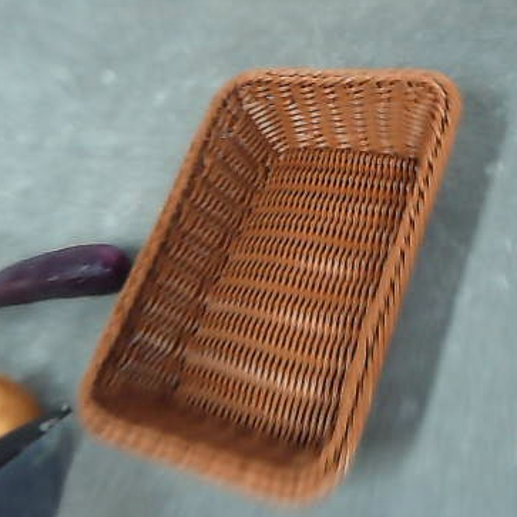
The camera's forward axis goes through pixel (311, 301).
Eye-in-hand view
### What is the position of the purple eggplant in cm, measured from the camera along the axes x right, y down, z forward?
(-17.4, -2.5, 49.8)

